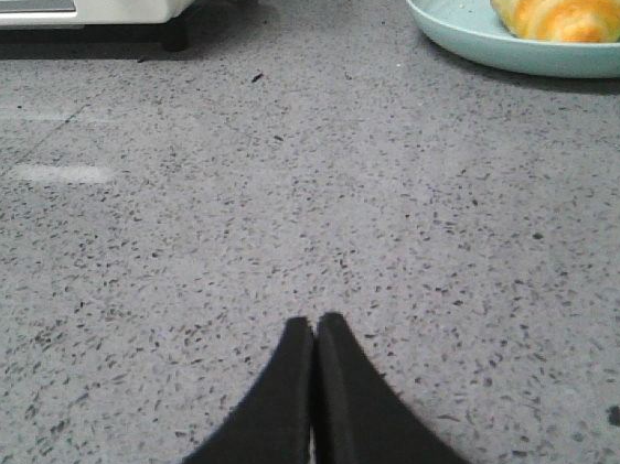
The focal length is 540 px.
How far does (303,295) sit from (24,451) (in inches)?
3.60

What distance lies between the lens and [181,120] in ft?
0.956

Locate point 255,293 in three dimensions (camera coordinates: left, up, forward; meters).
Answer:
(0.019, -0.021, 0.190)

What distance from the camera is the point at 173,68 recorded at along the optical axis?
1.134ft

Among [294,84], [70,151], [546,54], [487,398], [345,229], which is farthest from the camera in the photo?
[294,84]

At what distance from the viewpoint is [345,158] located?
0.249 metres

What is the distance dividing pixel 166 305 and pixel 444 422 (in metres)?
0.099

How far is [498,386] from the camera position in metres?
0.154

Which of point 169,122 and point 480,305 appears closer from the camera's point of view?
point 480,305

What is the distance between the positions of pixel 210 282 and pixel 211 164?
0.079 m

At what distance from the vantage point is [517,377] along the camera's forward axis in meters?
0.155

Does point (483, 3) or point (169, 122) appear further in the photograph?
point (483, 3)

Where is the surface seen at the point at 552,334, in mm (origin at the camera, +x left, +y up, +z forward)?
(-73, -31, 165)

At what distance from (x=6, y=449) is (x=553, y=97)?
0.885ft

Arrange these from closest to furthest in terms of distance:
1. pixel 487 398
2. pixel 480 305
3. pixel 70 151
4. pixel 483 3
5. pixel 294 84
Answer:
1. pixel 487 398
2. pixel 480 305
3. pixel 70 151
4. pixel 294 84
5. pixel 483 3

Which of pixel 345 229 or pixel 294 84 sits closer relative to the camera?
pixel 345 229

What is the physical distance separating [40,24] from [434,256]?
11.88 inches

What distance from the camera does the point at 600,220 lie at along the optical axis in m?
0.200

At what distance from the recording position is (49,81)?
0.349 m

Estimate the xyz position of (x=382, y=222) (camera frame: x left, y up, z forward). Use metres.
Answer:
(-0.028, 0.004, 0.212)

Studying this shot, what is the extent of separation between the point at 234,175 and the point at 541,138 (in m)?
0.141

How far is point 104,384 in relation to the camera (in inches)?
6.63

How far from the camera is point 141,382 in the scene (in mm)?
167
